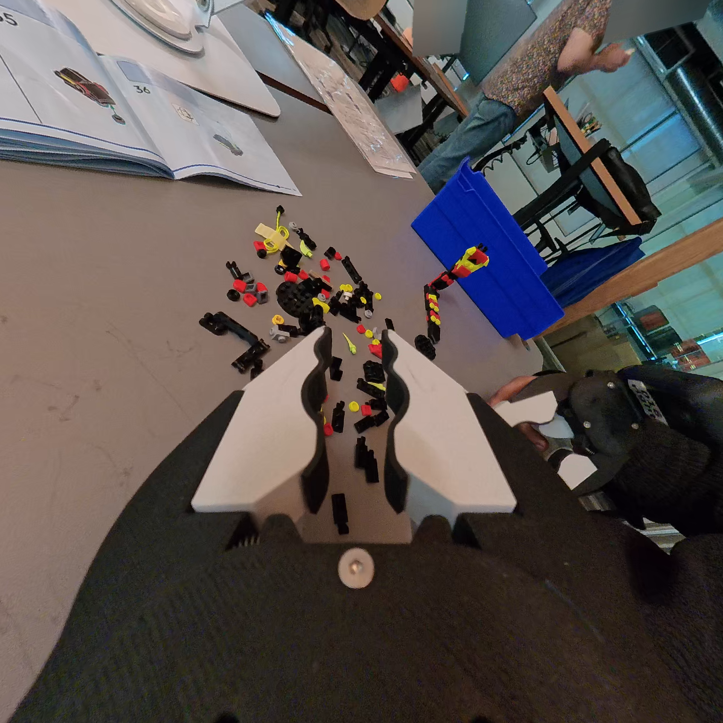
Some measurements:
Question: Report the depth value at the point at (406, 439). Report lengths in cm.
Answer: 7.9 centimetres

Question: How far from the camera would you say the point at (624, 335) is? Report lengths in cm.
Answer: 421.0 centimetres

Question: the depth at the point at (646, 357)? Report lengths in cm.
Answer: 445.5 centimetres

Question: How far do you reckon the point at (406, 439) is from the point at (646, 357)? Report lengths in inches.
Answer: 238.1 inches

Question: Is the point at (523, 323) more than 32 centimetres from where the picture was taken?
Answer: yes

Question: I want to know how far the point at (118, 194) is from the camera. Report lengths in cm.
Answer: 18.0 centimetres

